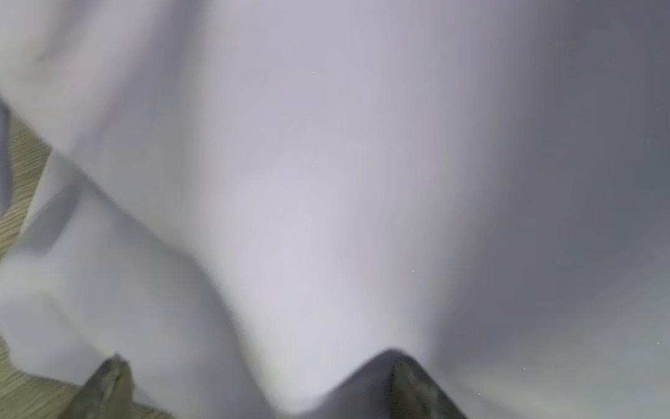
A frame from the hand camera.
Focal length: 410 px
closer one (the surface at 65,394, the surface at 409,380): The surface at 409,380.
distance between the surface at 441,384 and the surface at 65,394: 18.8 cm.
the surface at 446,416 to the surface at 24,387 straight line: 20.2 cm.
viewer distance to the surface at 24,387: 18.7 cm.
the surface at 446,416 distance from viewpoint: 8.3 cm.
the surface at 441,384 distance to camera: 8.8 cm.
